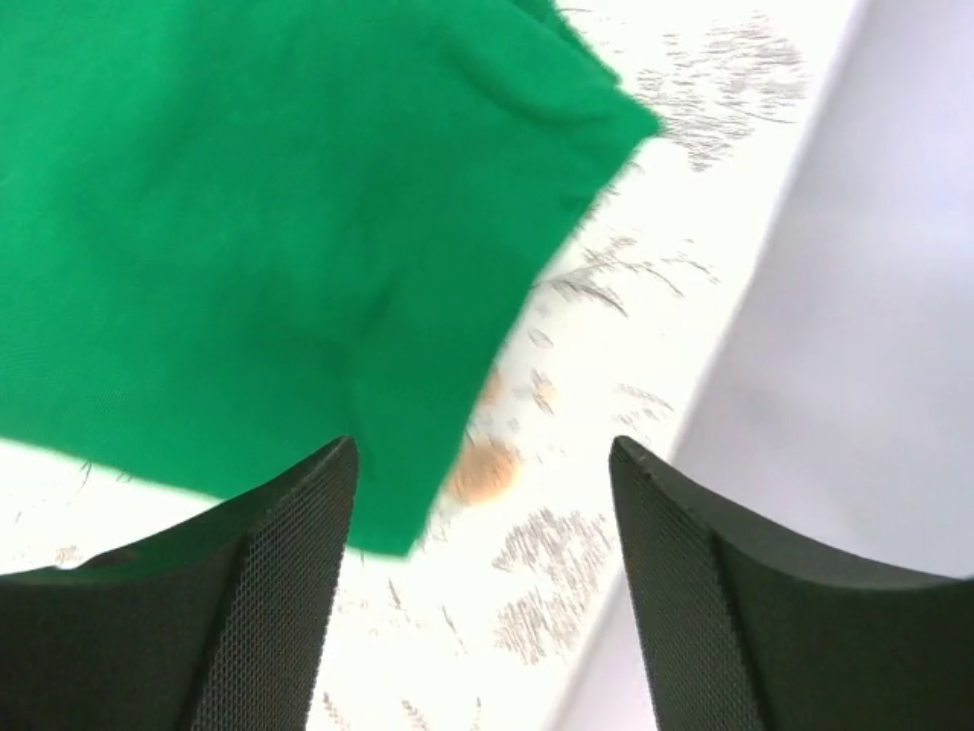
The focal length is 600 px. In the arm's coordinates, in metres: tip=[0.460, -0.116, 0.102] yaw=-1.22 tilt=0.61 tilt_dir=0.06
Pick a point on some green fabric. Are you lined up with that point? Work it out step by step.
Green fabric: pixel (285, 213)
Going straight down, the gripper lands at: (448, 376)
Offset right in the image ≈ -0.049 m
Offset up in the image ≈ 0.055 m
Image right, in the arm's axes = (cos(yaw), sin(yaw)) = (cos(-1.22), sin(-1.22)) = (0.344, -0.939)
Image up, in the arm's axes = (-sin(yaw), cos(yaw)) = (0.939, 0.344)
Move = offset right × image right + offset up × image up = -0.049 × (0.344, -0.939) + 0.055 × (0.939, 0.344) = (0.035, 0.065) m
New position = tip + move = (0.460, -0.116) + (0.035, 0.065) = (0.495, -0.051) m
Distance to move = √(0.035² + 0.065²) = 0.074 m
Lined up (within 0.02 m)? 0.074 ≥ 0.02, so no
